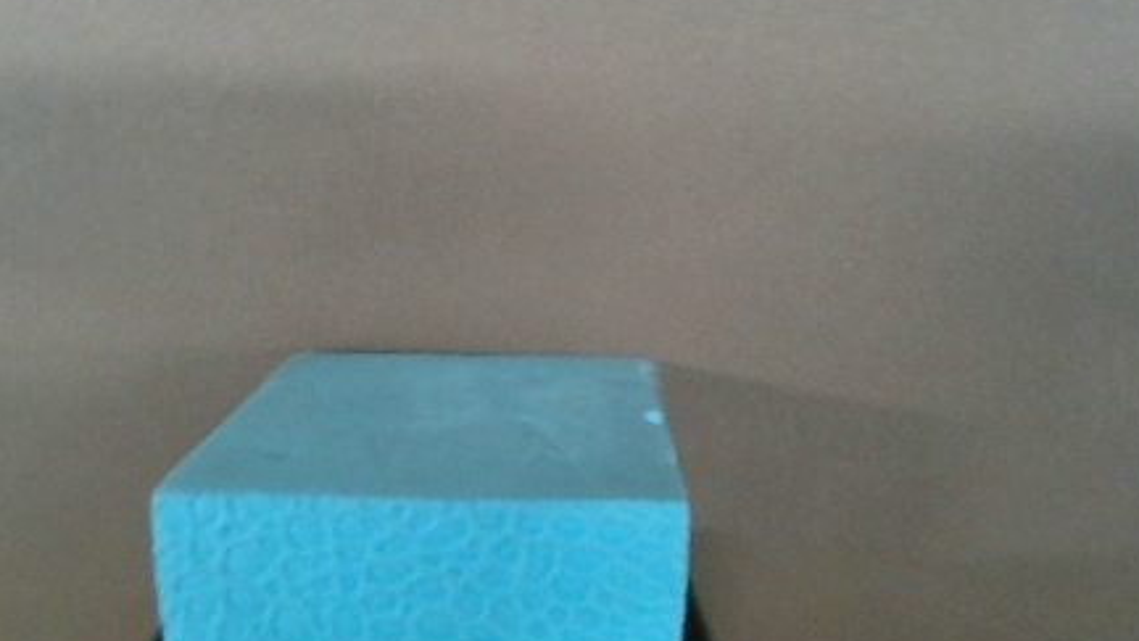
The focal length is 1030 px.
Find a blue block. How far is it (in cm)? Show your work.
Pixel: (423, 557)
Opposite edges: (162, 621), (681, 621)
Apparent span = 681 − 162 = 519 px
Real span ≈ 5.9 cm
Distance from the camera = focal length × real span / apparent span = 1030 × 5.9 / 519 = 11.7 cm
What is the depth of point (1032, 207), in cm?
15.4
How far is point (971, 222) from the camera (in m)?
0.155
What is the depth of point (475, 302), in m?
0.166
